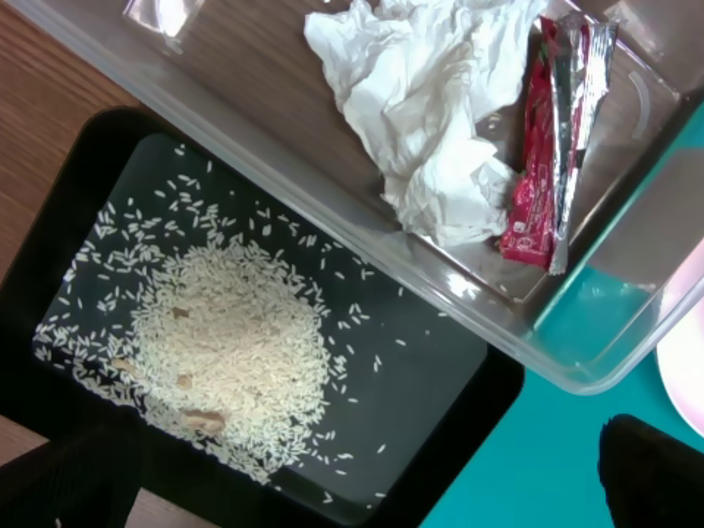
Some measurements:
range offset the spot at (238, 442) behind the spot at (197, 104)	78 mm
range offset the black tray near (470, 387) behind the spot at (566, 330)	49 mm
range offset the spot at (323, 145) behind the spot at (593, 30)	66 mm
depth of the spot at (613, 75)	268 mm
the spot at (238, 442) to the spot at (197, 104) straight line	209 mm
